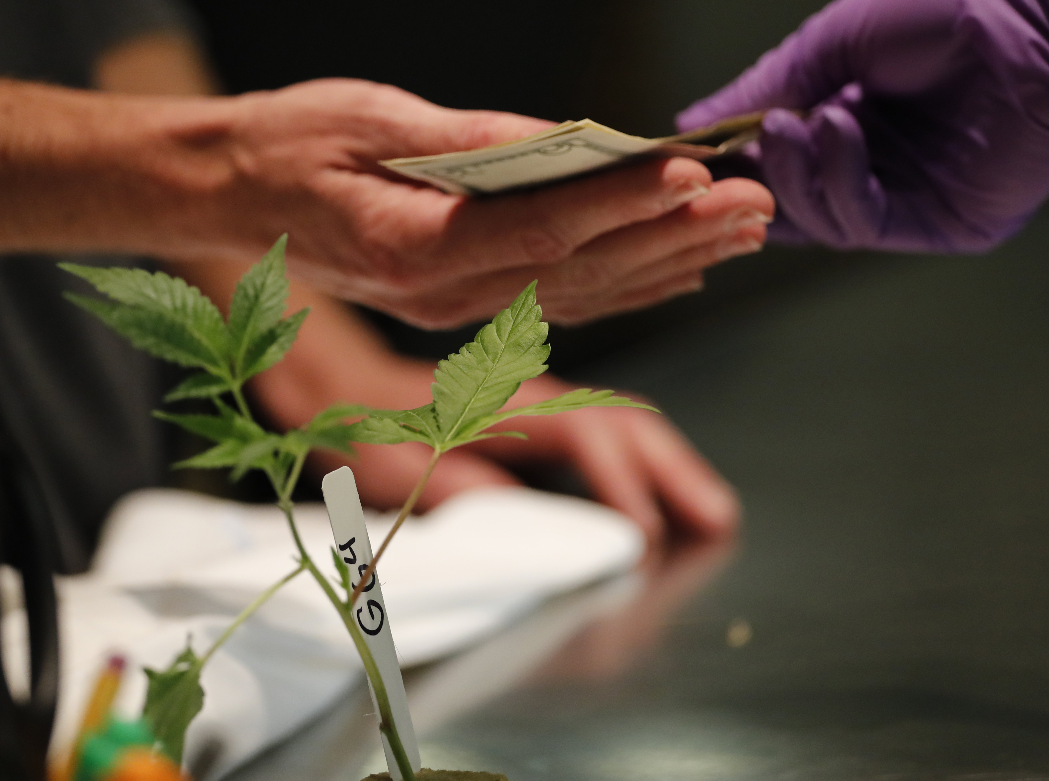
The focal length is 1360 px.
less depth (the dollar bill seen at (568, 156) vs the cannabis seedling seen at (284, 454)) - the cannabis seedling
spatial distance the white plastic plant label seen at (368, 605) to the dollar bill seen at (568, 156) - 15.4 cm
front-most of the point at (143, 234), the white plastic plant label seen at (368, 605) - the white plastic plant label seen at (368, 605)
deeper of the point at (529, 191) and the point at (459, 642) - the point at (459, 642)
